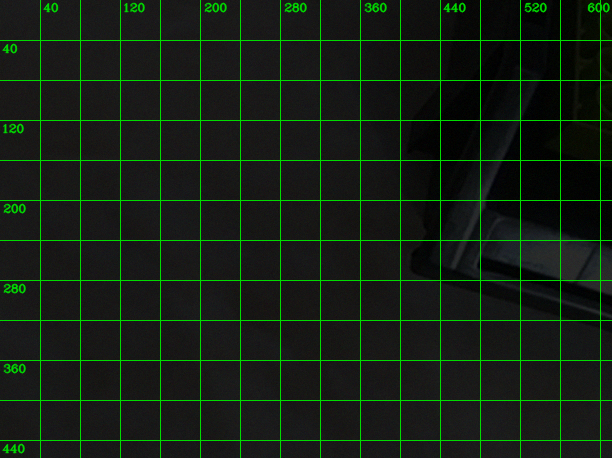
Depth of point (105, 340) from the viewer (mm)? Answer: 230 mm
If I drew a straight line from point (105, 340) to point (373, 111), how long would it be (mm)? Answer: 121 mm
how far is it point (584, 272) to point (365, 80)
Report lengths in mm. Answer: 99 mm
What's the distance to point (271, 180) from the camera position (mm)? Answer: 262 mm
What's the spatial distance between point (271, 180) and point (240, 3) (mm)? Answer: 71 mm
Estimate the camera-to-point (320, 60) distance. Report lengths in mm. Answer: 285 mm
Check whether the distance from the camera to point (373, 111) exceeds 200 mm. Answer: Yes
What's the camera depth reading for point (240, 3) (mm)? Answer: 285 mm
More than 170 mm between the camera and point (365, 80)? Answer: Yes
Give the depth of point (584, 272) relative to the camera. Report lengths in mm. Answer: 238 mm
